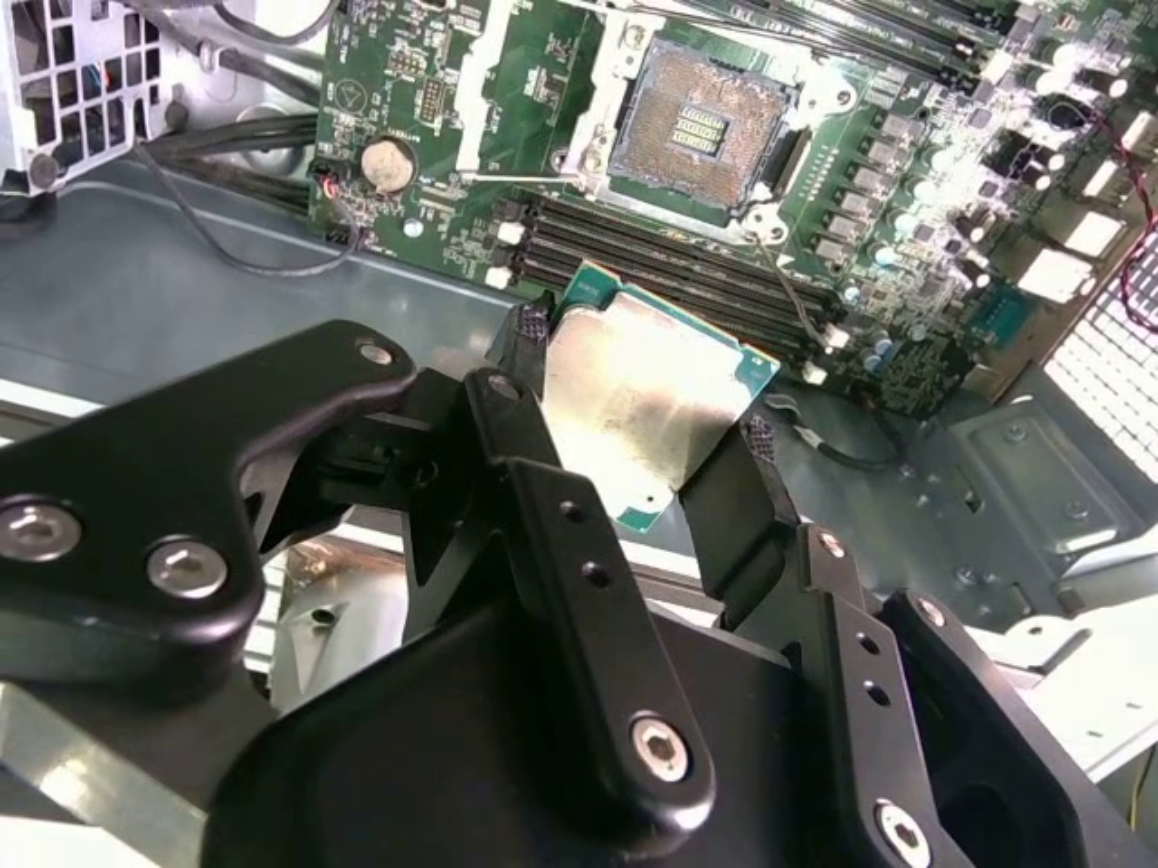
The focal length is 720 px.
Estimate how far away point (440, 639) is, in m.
0.074
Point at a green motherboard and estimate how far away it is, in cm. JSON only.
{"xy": [898, 172], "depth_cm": 28.5}
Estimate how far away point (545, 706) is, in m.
0.070
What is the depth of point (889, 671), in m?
0.092
